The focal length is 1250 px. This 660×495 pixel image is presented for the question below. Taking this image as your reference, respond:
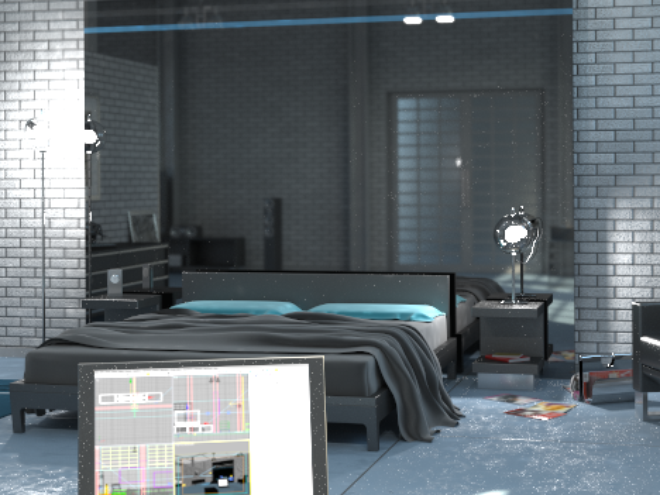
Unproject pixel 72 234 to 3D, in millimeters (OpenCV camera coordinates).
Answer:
(-1854, -94, 9038)

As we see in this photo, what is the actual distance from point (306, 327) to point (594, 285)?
7.56 ft

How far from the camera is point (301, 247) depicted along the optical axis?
27.7ft

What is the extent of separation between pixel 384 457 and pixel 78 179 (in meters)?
4.05

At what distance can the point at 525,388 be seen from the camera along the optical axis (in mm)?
7612

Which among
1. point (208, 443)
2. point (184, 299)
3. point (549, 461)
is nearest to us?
point (208, 443)

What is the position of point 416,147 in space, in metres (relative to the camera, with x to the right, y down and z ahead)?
(0.57, -0.66, 8.18)

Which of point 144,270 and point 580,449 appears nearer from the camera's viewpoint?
point 580,449

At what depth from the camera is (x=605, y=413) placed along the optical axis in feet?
22.5

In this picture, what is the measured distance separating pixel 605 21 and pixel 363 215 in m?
2.01

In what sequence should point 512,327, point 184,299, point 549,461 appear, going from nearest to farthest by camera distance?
1. point 549,461
2. point 512,327
3. point 184,299

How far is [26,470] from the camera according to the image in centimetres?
564

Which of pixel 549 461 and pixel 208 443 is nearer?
pixel 208 443

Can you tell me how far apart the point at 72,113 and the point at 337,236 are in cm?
220

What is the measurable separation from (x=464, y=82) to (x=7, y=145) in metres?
3.42

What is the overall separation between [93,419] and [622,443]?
459 cm

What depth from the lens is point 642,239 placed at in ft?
26.2

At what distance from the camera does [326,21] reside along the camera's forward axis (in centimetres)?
830

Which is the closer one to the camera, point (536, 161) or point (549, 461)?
point (549, 461)

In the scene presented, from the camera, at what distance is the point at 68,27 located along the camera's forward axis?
896cm

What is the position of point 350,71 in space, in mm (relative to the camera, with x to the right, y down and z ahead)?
(136, -1175, 8275)

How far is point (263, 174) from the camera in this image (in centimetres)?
847

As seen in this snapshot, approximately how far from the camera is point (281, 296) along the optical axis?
8.33m
